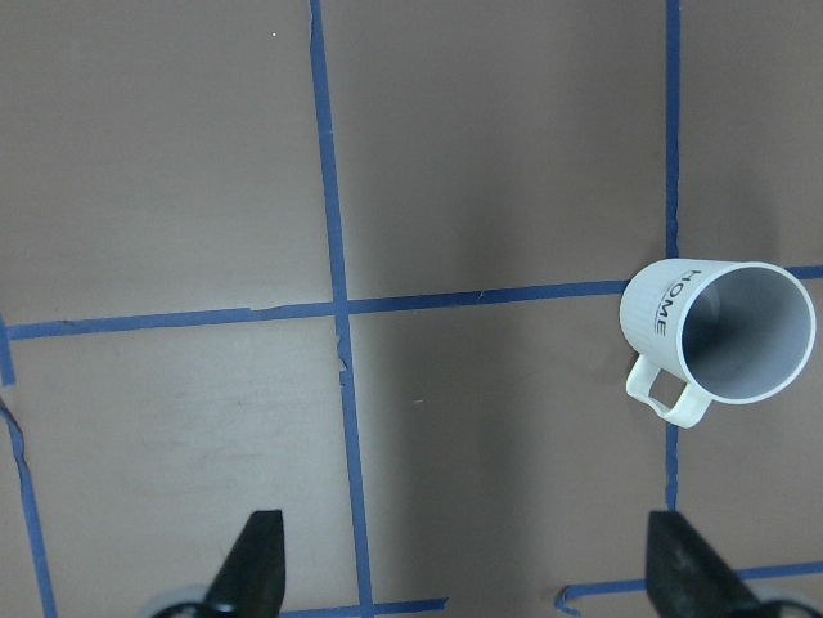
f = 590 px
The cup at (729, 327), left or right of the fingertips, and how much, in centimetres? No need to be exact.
20 to the right

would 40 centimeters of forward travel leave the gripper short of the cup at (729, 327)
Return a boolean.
False

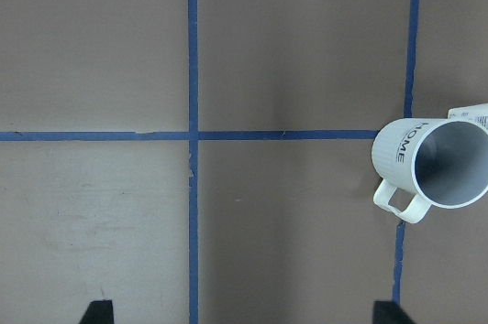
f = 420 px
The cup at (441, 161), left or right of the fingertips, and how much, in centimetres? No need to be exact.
24 to the right

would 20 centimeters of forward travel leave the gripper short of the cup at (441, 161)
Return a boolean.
True

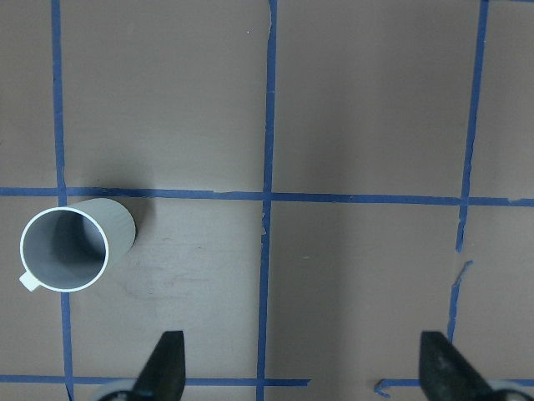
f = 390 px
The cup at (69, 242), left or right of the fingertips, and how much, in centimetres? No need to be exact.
24 to the left

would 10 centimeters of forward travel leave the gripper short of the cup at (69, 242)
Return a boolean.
True

